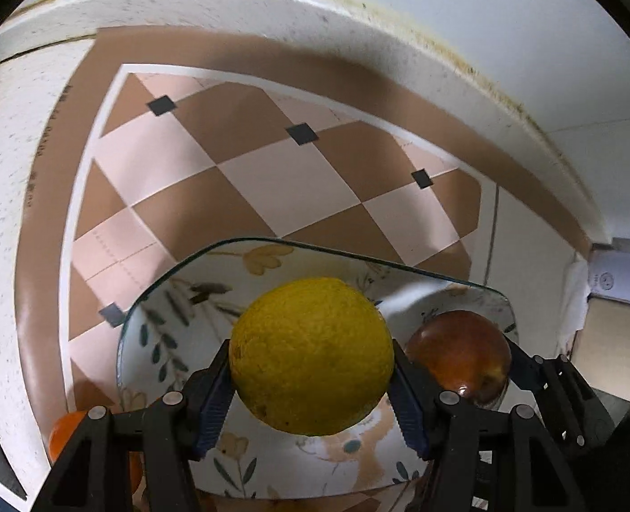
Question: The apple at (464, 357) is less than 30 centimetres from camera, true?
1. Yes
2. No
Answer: 1. Yes

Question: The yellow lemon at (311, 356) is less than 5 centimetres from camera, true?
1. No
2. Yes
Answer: 1. No

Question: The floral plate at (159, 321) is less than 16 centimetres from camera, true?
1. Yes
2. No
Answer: 1. Yes

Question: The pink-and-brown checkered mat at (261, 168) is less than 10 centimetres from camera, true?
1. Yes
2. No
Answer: 2. No

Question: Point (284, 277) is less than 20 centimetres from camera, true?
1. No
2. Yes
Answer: 2. Yes

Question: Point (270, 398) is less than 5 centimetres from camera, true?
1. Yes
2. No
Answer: 2. No

